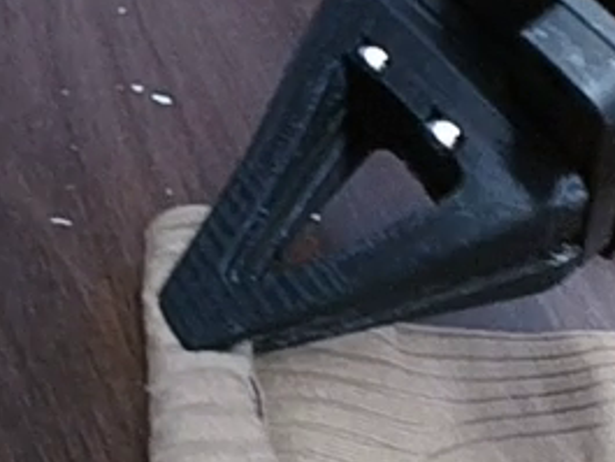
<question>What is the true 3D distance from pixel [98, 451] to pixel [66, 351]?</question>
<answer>They're about 2.2 cm apart.</answer>
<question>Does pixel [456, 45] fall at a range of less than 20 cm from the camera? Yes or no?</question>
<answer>Yes.</answer>
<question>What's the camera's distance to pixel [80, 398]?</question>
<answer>Looks like 15.0 cm.</answer>
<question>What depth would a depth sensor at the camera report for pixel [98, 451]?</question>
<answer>Roughly 14.7 cm.</answer>
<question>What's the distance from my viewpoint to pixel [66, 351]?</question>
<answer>Roughly 15.4 cm.</answer>
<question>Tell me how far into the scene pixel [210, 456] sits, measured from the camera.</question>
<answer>Maybe 14.0 cm.</answer>
